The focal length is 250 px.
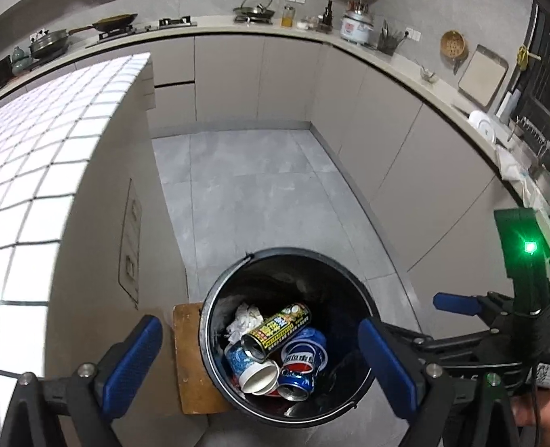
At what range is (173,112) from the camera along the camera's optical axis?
1.50 metres

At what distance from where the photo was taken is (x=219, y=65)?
131.7cm

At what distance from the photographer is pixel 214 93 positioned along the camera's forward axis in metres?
1.48

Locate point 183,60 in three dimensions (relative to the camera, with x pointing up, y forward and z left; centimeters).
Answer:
(102.9, 121.8, 53.5)

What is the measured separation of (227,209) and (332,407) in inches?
44.52

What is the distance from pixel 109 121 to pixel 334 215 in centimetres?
129.0

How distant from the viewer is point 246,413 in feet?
0.69

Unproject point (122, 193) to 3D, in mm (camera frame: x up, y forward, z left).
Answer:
(48, 300, 213)

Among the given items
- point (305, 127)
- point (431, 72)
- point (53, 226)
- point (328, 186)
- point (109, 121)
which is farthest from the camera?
point (305, 127)

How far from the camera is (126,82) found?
258mm

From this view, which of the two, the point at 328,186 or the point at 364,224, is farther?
the point at 328,186

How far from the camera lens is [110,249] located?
0.711 ft

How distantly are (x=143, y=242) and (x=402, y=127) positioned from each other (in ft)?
3.69

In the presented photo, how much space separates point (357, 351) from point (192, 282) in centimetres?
83.0

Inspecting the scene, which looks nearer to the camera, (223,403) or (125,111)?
(125,111)

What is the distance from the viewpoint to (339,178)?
159.5 centimetres

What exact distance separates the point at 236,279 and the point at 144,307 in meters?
0.16

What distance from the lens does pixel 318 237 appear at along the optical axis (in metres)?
1.26

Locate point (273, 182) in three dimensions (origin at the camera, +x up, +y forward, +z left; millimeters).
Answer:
(244, 1460, 7)

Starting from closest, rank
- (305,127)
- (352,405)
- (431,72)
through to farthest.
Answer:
(352,405), (431,72), (305,127)

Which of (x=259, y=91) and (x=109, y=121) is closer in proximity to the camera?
(x=109, y=121)

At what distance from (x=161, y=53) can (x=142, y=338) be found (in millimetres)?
1632

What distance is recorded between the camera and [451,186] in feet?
2.56
